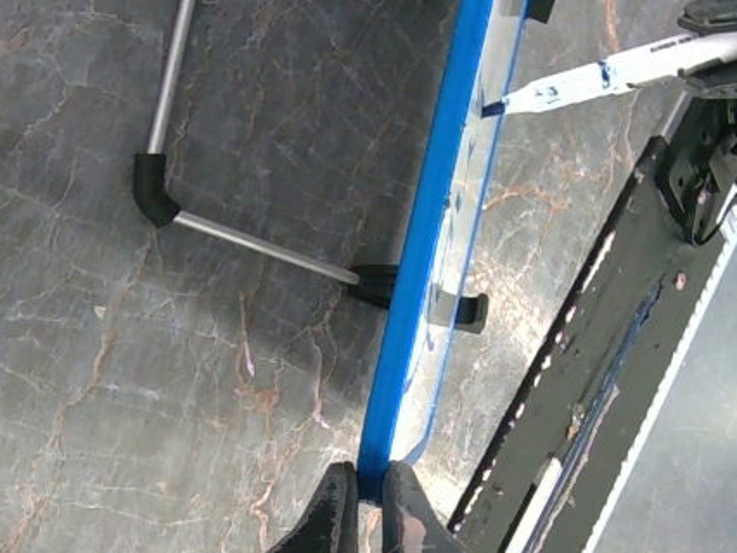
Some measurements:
What is the depth gap between the gripper fingertips and the marker, along the approach direction only in centimeters? Roughly is fine. Don't use digits.
eleven centimetres
Are you pointing at the marker closely enough that the miss is under 3 centimetres? Reply YES or NO.
NO
